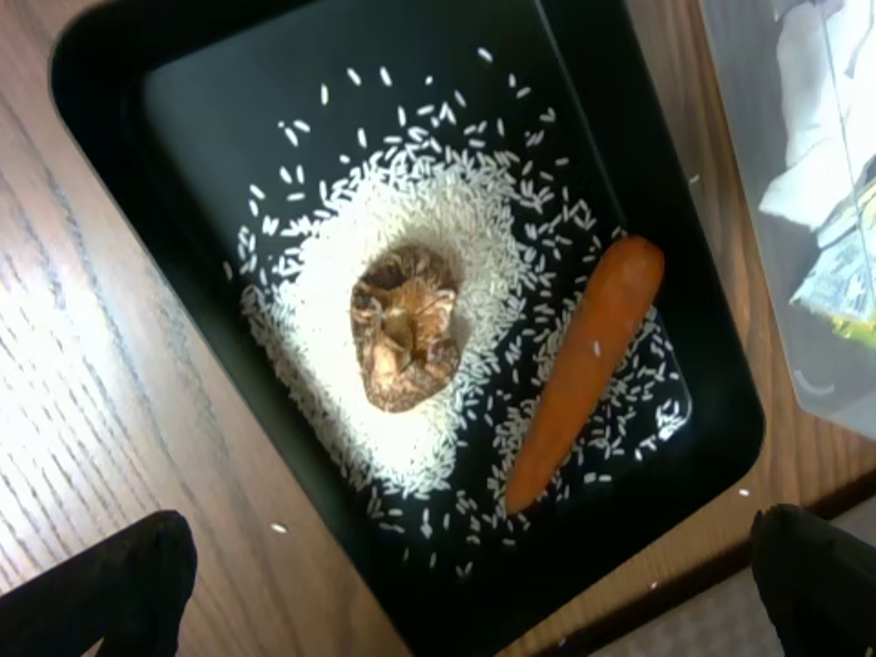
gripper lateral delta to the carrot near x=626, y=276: Right 6.5 centimetres.
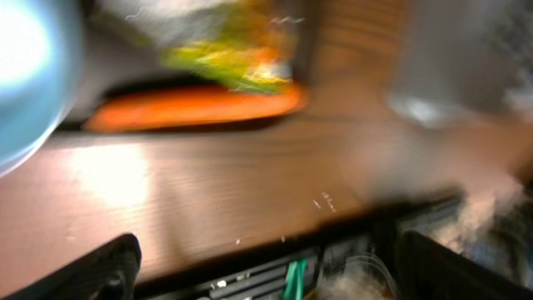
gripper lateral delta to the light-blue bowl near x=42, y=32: Left 11.7 centimetres.
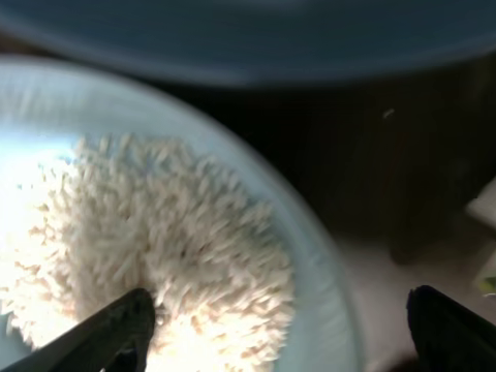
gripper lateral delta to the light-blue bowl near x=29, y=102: Left 6.3 centimetres.
